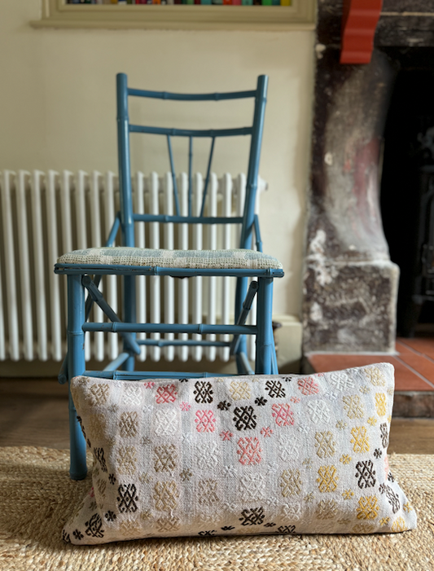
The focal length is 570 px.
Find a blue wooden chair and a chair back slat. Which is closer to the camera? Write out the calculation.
Blue wooden chair: pixel (168, 265), depth ≈ 100.8 cm
Chair back slat: pixel (191, 96), depth ≈ 142.6 cm
Compare the depths: 100.8 < 142.6
Closer: blue wooden chair
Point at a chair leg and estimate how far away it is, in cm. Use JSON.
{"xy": [76, 371], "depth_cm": 105.4}
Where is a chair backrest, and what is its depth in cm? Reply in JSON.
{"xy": [191, 135], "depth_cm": 145.9}
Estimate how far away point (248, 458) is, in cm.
93.0
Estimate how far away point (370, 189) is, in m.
1.780
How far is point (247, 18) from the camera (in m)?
1.668
